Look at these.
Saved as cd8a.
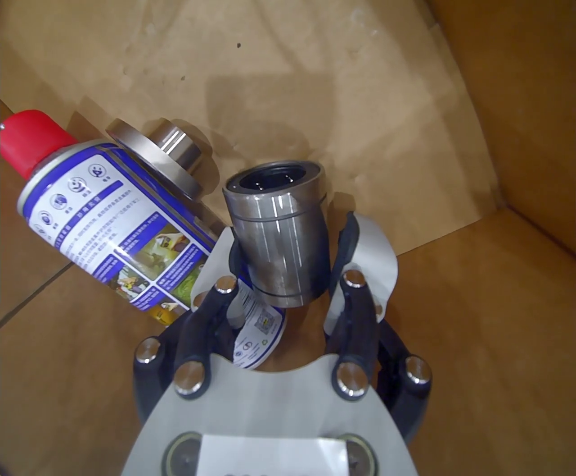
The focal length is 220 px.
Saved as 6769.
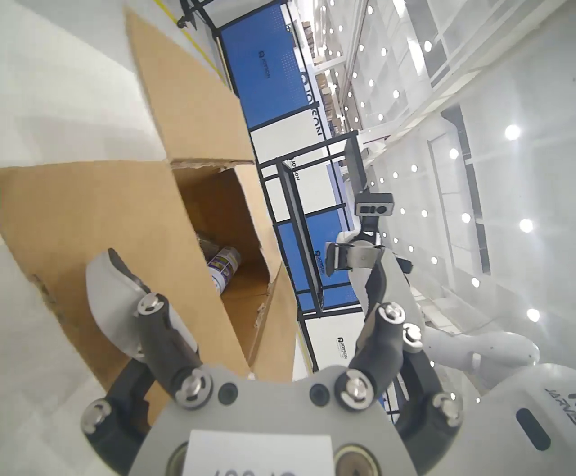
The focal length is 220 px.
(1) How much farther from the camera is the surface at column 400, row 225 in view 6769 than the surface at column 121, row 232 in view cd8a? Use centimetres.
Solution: 564.5 centimetres
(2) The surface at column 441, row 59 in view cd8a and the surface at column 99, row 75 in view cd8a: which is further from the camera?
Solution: the surface at column 99, row 75 in view cd8a
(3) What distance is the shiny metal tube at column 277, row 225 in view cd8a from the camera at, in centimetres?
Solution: 8.6 centimetres
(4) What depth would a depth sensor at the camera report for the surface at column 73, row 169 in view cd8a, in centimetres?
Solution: 9.2 centimetres
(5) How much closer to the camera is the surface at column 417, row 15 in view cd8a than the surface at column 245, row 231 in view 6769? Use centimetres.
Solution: 36.8 centimetres
